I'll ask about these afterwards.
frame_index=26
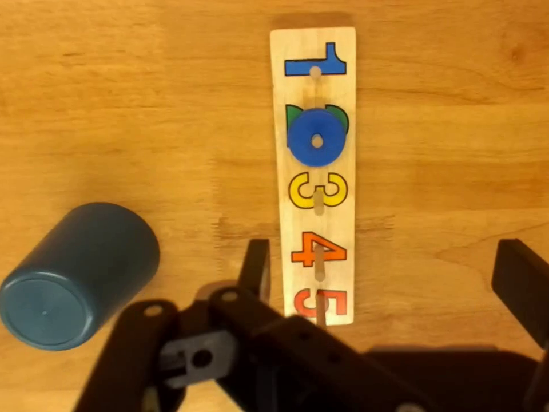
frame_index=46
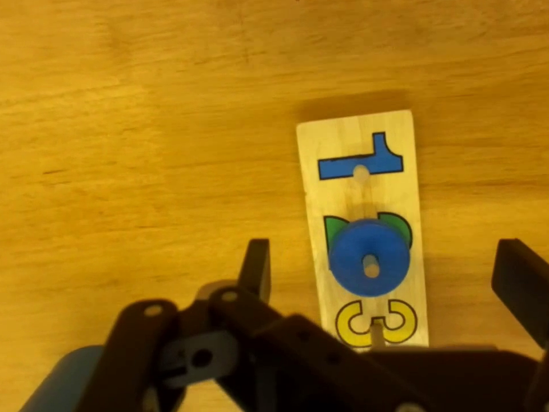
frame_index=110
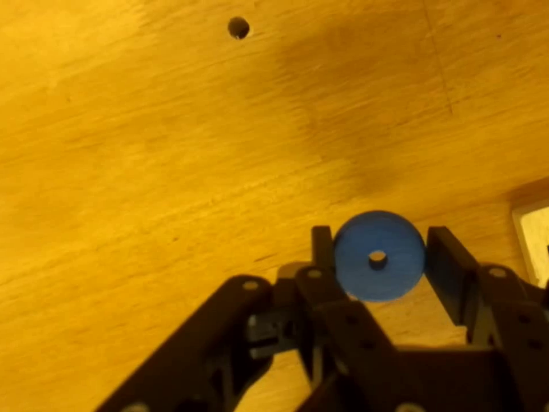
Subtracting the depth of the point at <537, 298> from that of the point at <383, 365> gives -0.04 m.
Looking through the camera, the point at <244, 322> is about 0.10 m away.
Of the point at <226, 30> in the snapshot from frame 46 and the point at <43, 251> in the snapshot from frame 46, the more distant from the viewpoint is the point at <43, 251> in the snapshot from frame 46.
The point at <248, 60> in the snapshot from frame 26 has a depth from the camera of 0.28 m.
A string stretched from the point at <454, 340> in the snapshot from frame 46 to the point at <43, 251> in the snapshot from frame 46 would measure 0.23 m.
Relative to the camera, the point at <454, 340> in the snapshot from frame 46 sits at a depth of 0.22 m.
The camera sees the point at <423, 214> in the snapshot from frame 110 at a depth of 0.20 m.
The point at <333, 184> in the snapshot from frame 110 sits 0.21 m from the camera.
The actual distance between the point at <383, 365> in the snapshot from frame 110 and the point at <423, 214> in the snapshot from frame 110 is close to 0.14 m.
